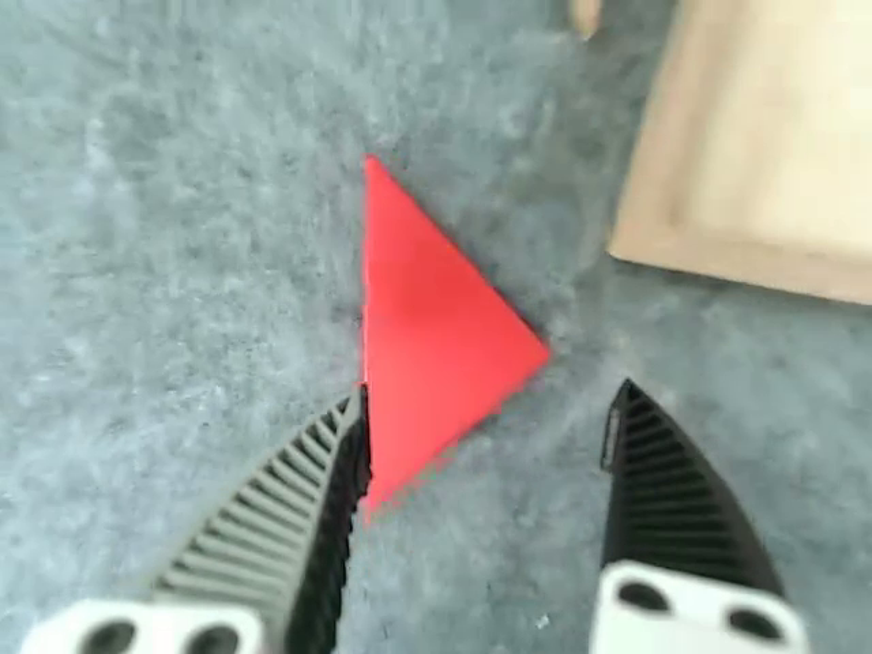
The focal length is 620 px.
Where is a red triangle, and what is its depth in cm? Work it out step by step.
Location: (431, 334)
Edges: (363, 333), (532, 330)
Span in the image = sqrt((532 - 363)^2 + (333 - 330)^2) = 169 px
Real span ≈ 4.2 cm
Distance from the camera = focal length * real span / span in the image = 620 * 4.2 / 169 = 15.4 cm
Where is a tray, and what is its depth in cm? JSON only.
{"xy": [709, 237], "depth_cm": 14.3}
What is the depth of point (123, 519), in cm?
17.9
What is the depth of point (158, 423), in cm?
16.6
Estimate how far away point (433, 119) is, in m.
0.141
